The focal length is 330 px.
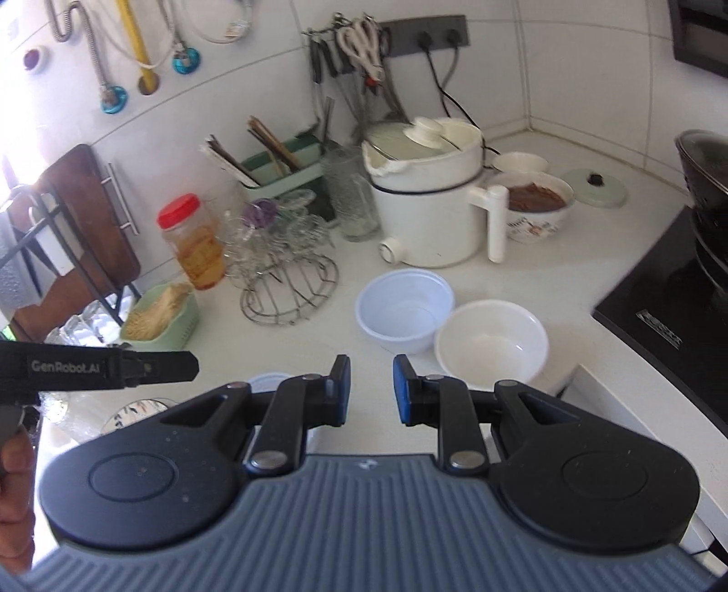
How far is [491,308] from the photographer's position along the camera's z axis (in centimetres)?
36.4

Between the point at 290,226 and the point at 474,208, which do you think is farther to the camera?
the point at 290,226

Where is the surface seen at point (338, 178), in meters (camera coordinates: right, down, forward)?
(-0.050, -0.164, 0.530)

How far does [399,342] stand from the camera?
363mm

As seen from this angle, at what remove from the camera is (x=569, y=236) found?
0.49 m

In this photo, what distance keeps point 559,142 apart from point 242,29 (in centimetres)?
85.2

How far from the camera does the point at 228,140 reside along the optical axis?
573 mm

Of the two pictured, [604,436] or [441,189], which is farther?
[441,189]

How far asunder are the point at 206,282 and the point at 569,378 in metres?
0.62

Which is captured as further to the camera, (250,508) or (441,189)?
(441,189)

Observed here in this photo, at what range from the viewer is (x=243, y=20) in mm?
453

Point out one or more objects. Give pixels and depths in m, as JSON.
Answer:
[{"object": "plastic bowl", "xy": [405, 314], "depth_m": 0.444}, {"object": "white bowl", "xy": [492, 346], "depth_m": 0.365}]

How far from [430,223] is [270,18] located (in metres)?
0.50

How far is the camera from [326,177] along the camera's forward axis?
0.54m

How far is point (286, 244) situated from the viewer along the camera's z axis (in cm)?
52.9

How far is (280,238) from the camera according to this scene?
52.0 centimetres

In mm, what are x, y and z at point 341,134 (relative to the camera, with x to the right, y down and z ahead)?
(-56, -294, 639)

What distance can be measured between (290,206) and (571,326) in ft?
1.39
